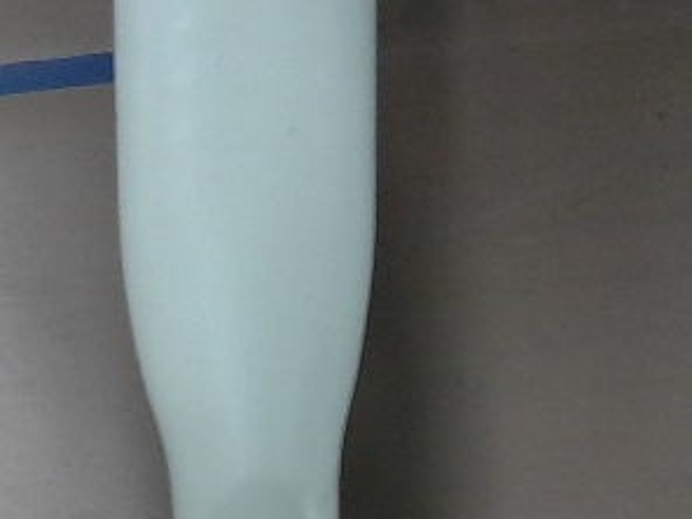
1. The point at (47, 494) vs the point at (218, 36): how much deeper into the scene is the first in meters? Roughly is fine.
0.22 meters.
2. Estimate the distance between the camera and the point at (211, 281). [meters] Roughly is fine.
0.15 meters.
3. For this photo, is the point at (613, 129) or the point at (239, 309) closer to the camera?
The point at (239, 309).
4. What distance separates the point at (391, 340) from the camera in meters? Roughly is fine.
0.39 meters.
